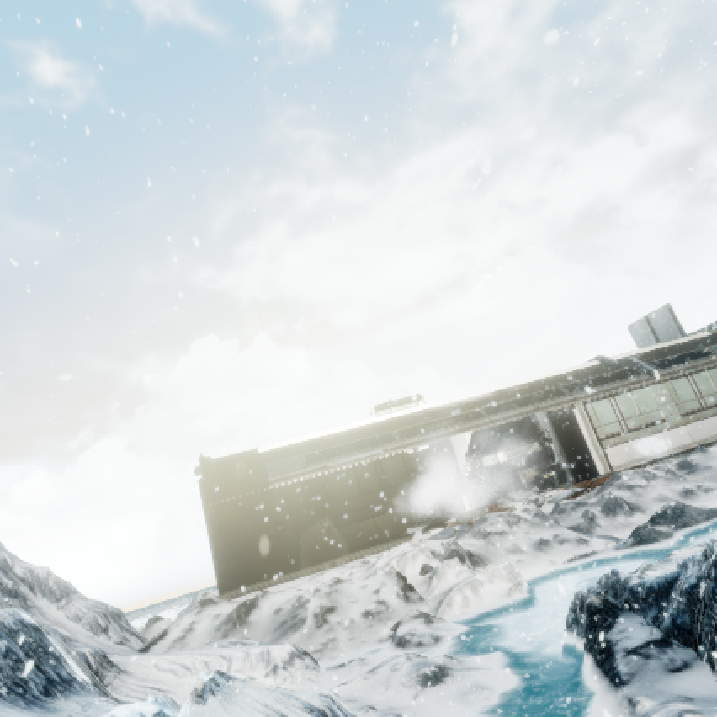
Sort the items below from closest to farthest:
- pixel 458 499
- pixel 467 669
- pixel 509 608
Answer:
1. pixel 467 669
2. pixel 509 608
3. pixel 458 499

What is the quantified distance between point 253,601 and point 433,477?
8.25 m

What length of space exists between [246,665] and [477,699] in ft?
14.7

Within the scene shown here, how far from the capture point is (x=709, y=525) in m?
12.9

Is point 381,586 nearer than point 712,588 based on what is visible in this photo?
No

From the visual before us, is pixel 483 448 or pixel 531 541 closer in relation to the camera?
pixel 531 541

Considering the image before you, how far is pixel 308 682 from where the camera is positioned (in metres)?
9.18

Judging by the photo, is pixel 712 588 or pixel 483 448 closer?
pixel 712 588

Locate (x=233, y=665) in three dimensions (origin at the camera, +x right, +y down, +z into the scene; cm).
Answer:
(-222, 536, 961)

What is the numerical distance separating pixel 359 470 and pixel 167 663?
9.90 meters

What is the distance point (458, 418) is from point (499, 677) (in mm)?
18606

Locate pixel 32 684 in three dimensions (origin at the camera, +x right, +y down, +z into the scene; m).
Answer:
(-4.09, 4.07, 6.78)

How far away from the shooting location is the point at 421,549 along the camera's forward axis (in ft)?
46.5

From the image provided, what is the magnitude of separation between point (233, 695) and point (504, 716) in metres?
3.66

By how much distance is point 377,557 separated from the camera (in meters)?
16.6

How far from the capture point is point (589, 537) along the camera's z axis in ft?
46.2

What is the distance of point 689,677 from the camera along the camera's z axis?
5.88 m

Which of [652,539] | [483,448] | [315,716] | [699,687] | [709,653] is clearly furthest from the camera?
[483,448]

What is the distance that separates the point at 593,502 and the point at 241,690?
1337cm

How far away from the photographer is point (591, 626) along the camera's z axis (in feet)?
24.0

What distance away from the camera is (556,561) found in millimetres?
13114

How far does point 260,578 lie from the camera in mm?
17425

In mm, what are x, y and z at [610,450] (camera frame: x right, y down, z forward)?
(9257, 3376, 20612)
